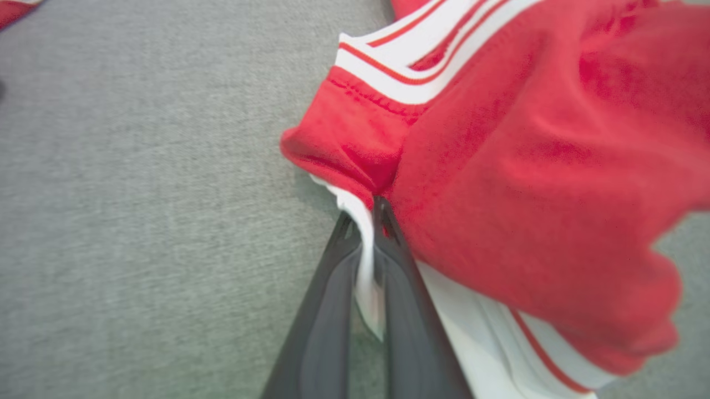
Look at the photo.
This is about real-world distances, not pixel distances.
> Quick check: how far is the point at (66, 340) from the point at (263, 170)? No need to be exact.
8 centimetres
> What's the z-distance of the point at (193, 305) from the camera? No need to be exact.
8 centimetres
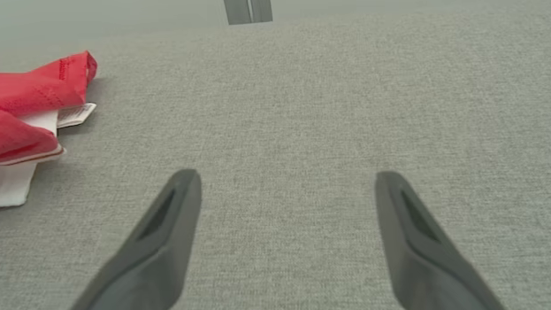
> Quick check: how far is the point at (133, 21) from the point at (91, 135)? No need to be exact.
52 centimetres
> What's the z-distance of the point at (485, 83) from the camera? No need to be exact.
27 centimetres
